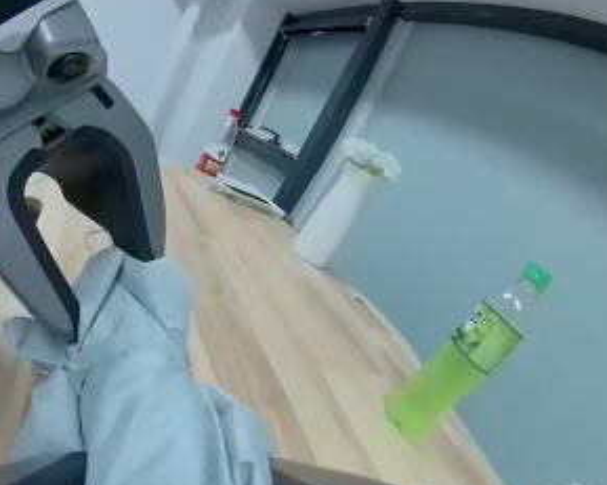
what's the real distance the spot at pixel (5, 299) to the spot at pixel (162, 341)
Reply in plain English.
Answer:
My estimate is 174 mm.
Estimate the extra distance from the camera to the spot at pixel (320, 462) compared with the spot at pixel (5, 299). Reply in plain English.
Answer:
The spot at pixel (320, 462) sits 65 mm further back.
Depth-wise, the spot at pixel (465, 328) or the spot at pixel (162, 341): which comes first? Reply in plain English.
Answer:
The spot at pixel (162, 341) is the nearer one.
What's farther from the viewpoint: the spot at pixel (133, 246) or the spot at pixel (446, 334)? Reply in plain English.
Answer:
My answer is the spot at pixel (446, 334).
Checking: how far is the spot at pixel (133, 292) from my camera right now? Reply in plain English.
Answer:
Around 138 mm.
